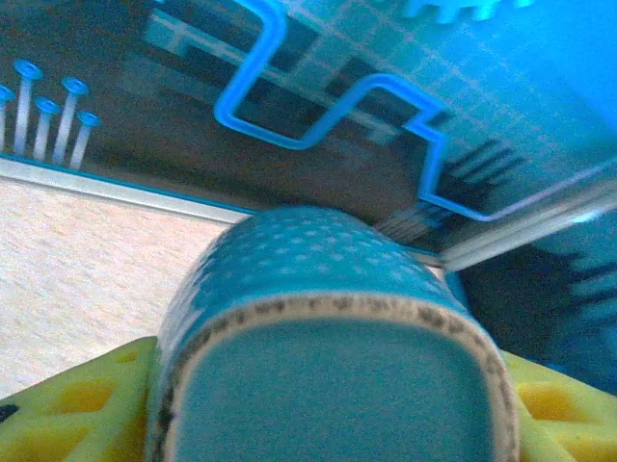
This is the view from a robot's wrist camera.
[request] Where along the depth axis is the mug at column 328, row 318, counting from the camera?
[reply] about 55 millimetres
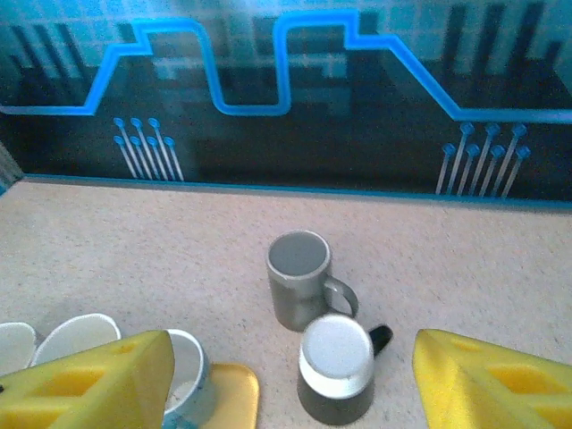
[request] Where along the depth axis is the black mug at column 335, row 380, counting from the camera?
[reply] about 313 millimetres
